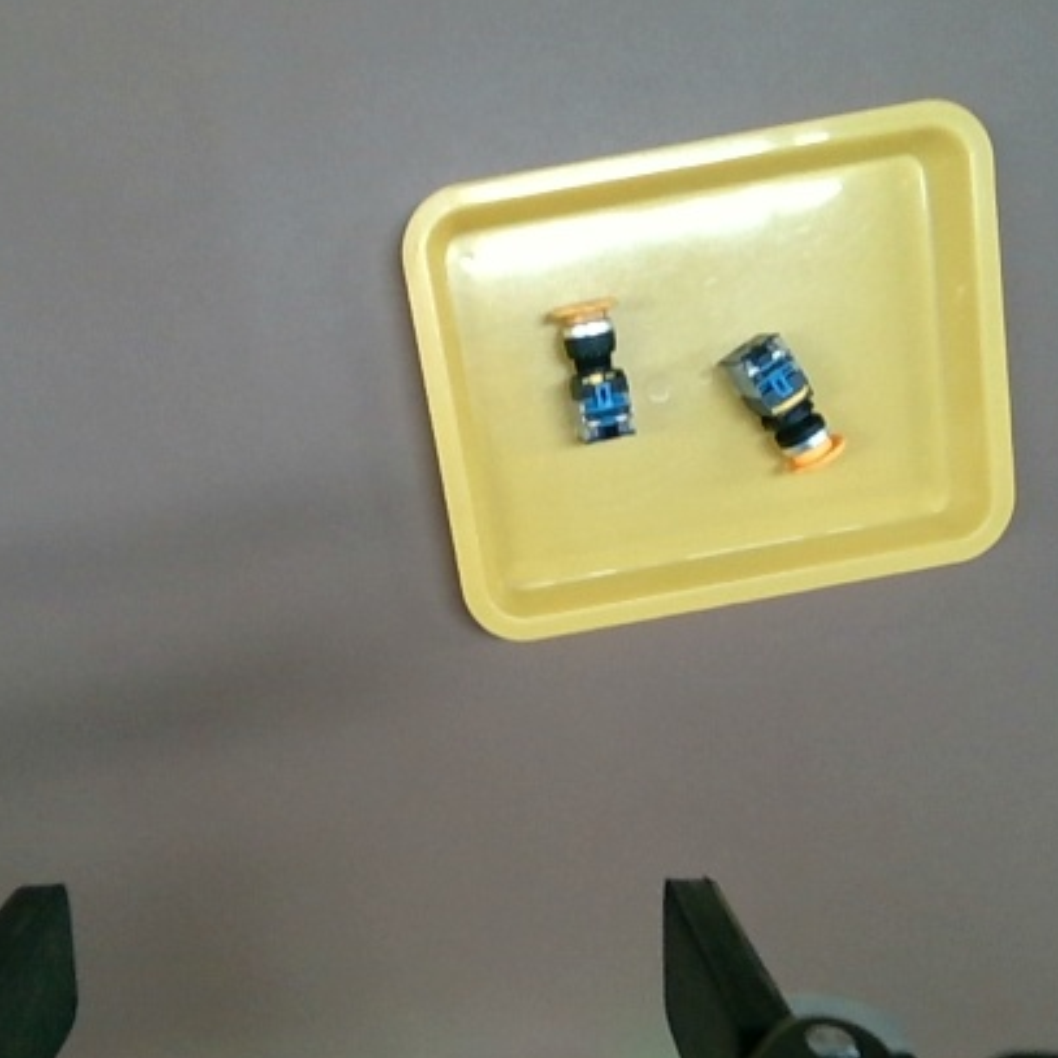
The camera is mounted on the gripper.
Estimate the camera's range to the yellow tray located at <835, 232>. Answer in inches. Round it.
23 in

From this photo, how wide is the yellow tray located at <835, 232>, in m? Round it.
0.33 m

